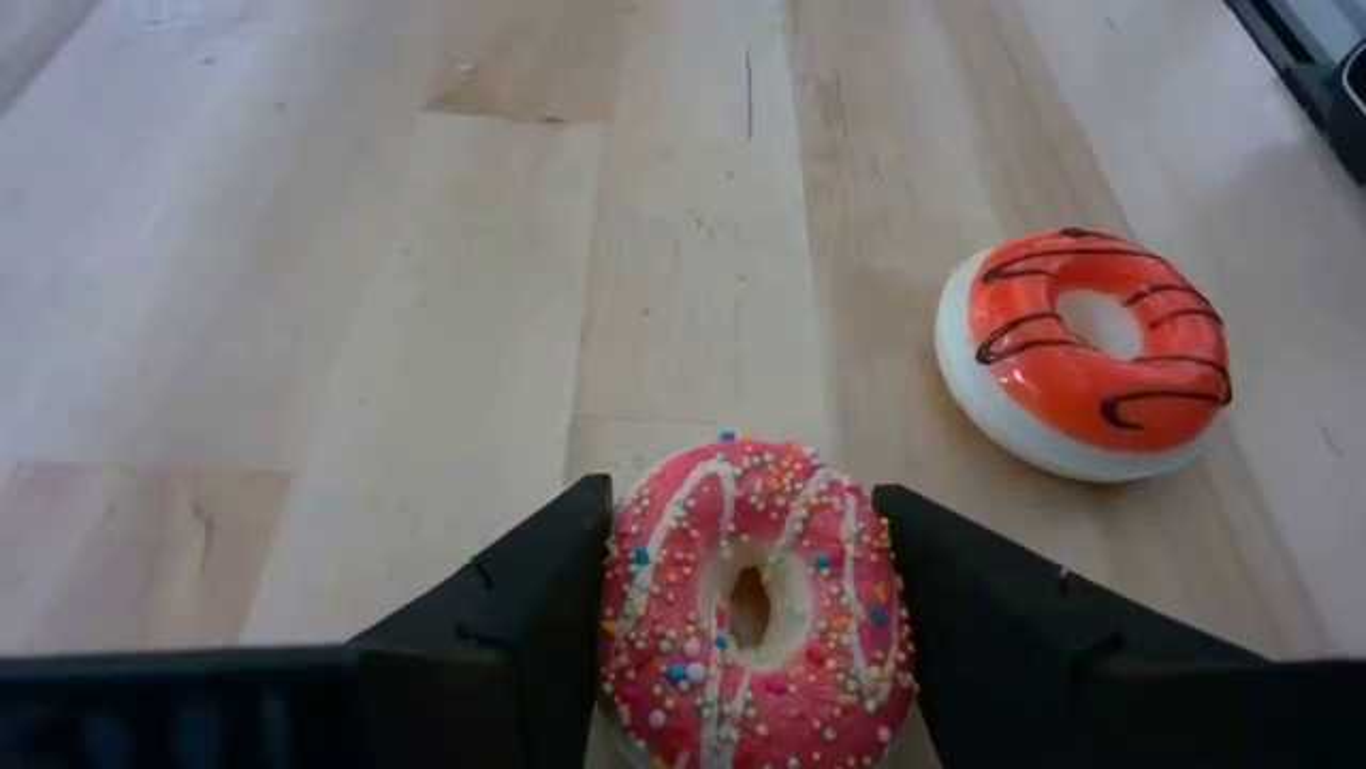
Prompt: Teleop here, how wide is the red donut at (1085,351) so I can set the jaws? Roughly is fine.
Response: 5 cm

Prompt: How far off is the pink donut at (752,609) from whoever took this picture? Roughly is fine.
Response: 9 cm

